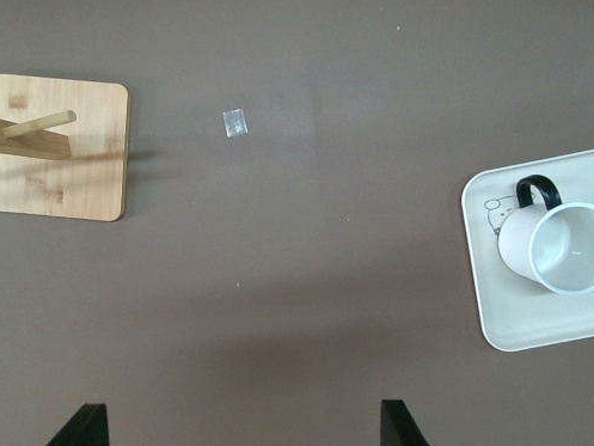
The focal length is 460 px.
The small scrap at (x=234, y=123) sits 536 millimeters from the camera.
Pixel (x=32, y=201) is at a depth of 527 millimeters.
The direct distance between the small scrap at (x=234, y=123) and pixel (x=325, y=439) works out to 394 millimeters.
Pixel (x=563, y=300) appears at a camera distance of 556 millimeters.
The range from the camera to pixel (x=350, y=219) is 546 millimeters.
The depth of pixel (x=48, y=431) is 549 millimeters.
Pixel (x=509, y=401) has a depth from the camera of 562 millimeters.
